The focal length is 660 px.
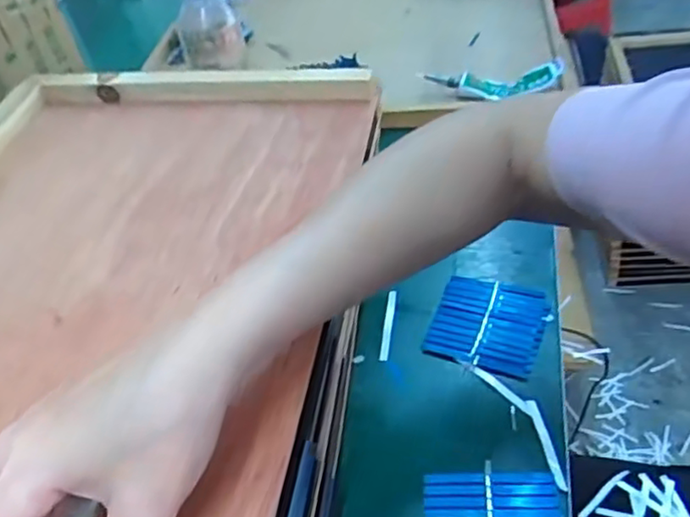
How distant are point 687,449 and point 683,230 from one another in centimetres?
103.3

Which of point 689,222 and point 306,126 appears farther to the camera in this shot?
point 306,126

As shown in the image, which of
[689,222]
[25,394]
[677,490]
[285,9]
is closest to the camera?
[689,222]

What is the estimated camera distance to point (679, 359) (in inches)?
50.32

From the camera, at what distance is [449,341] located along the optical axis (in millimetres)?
462

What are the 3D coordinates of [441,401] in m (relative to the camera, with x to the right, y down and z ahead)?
(0.064, 0.095, 0.439)

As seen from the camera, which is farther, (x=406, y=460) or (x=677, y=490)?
(x=677, y=490)

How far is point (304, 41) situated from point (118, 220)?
743 mm

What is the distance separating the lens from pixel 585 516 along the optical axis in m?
0.509

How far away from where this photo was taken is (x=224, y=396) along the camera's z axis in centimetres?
24.9

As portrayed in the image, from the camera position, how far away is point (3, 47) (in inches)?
25.73

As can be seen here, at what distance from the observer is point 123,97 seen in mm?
540

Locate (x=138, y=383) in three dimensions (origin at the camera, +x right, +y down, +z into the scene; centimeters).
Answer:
(-7.6, 4.6, 24.4)

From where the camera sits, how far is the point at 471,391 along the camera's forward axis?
437 millimetres

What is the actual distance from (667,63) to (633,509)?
46.81 inches

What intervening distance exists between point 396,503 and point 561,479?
100mm

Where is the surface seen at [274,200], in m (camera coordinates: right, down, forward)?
(-0.047, -0.038, 0.436)

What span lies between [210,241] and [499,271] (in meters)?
0.223

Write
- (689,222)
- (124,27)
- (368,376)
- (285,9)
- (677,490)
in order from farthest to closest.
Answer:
(124,27), (285,9), (677,490), (368,376), (689,222)

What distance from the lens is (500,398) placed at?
0.426m

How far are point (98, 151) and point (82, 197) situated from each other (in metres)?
0.058

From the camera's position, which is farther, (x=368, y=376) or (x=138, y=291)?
(x=368, y=376)

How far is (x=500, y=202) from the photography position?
1.134 feet
